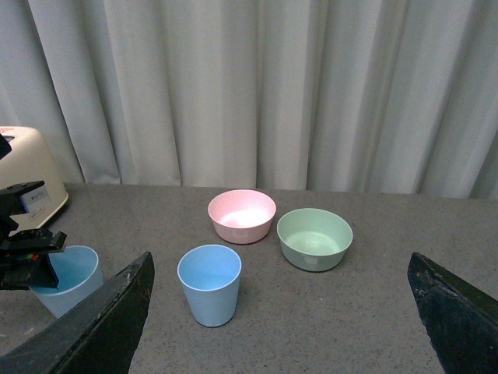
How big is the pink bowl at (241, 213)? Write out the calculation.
Actual size ≈ 11.3 cm
Edges: (210, 216), (273, 216)
Size in pixels = 273 − 210 = 63 px
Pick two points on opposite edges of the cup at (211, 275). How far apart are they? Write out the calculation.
Actual size ≈ 9.8 cm
Edges: (201, 246), (228, 319)
Size in pixels = √((228 − 201)² + (319 − 246)²) = 78 px
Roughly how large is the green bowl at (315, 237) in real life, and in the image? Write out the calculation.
Actual size ≈ 11.5 cm
Edges: (280, 239), (352, 239)
Size in pixels = 352 − 280 = 72 px
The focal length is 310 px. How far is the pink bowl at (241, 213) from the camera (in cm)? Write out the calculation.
Distance = focal length × actual size ÷ size in pixels = 310 × 11.3 ÷ 63 = 55.6 cm
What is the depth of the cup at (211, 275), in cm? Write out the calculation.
Distance = focal length × actual size ÷ size in pixels = 310 × 9.8 ÷ 78 = 38.9 cm
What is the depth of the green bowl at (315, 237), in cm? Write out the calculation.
Distance = focal length × actual size ÷ size in pixels = 310 × 11.5 ÷ 72 = 49.5 cm
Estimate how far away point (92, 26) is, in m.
0.558
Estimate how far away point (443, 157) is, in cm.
67.9
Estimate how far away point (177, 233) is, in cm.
56.3
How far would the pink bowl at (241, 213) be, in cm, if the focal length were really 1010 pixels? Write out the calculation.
Distance = focal length × actual size ÷ size in pixels = 1010 × 11.3 ÷ 63 = 181.2 cm
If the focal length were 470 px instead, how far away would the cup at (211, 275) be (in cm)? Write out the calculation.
Distance = focal length × actual size ÷ size in pixels = 470 × 9.8 ÷ 78 = 59.1 cm
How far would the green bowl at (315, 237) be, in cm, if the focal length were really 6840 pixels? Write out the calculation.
Distance = focal length × actual size ÷ size in pixels = 6840 × 11.5 ÷ 72 = 1092.5 cm
